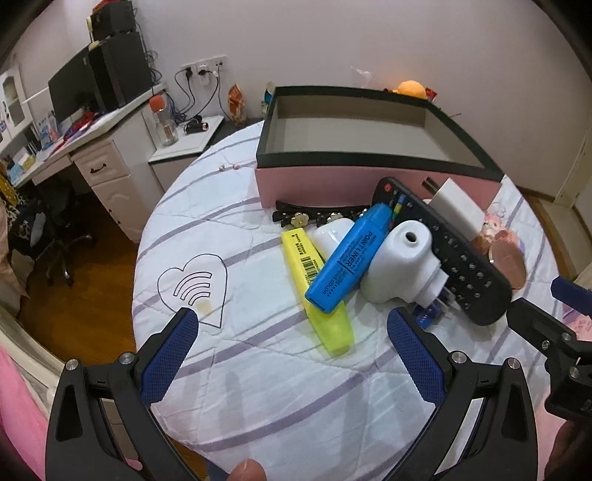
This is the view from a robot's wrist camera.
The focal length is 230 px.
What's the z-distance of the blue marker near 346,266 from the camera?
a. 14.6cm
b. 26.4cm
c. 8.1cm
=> a
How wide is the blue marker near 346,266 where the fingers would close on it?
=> 2.5cm.
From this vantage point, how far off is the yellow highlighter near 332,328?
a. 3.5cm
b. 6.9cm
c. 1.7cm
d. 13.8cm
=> d
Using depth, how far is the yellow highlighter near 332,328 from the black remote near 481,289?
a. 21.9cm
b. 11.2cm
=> b
